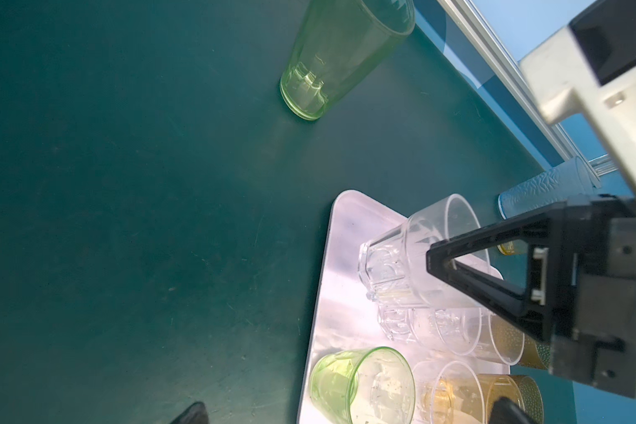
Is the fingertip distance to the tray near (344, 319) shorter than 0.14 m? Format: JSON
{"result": false}
